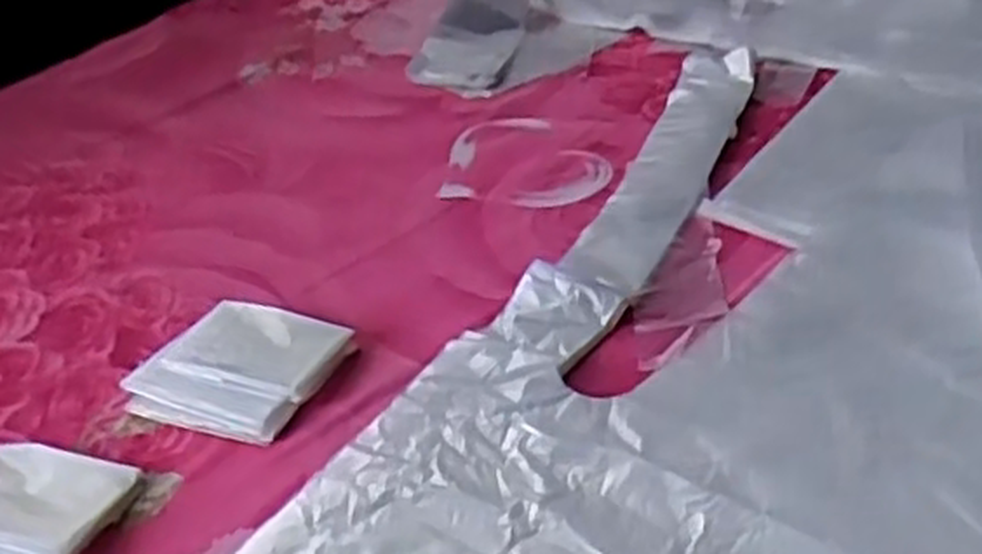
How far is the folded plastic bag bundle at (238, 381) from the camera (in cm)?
53.6
